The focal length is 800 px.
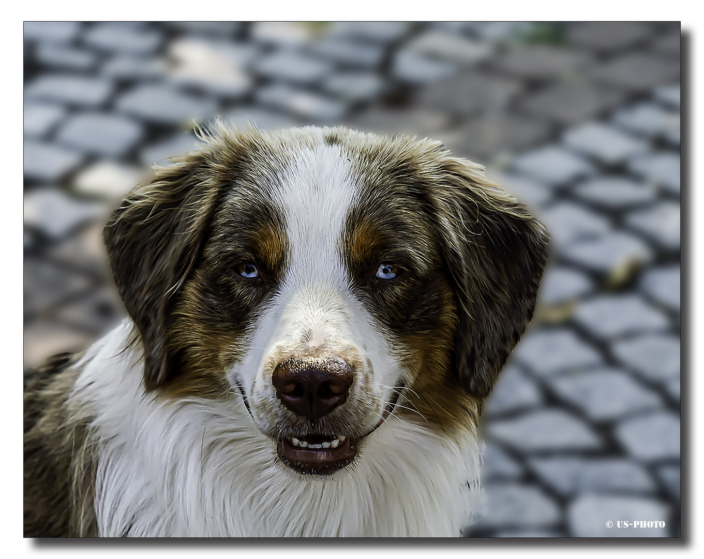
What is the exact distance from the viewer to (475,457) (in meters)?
2.73

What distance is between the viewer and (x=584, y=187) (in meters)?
3.29

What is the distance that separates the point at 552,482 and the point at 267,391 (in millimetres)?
1530

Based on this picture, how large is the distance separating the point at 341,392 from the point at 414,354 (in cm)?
38

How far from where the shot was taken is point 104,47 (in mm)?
3061

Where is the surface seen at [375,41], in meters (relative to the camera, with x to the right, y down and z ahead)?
(0.09, -0.92, 3.09)

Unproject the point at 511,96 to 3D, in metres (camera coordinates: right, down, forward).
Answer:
(0.63, -0.73, 3.17)

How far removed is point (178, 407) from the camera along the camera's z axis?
8.37ft

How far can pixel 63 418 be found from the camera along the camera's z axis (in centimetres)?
265

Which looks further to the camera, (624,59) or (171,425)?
(624,59)

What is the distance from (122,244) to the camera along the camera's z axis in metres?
2.52

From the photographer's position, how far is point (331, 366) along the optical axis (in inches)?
81.7

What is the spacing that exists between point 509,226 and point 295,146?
727 mm

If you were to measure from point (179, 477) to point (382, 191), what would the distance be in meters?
1.14

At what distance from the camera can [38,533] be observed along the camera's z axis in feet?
9.07

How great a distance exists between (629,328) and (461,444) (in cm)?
101

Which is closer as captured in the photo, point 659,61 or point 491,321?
point 491,321

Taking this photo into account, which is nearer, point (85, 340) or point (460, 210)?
point (460, 210)

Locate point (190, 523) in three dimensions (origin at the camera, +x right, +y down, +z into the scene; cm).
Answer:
(-54, 81, 264)

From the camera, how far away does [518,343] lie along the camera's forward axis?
2.57 m

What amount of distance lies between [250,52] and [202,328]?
1.21 meters
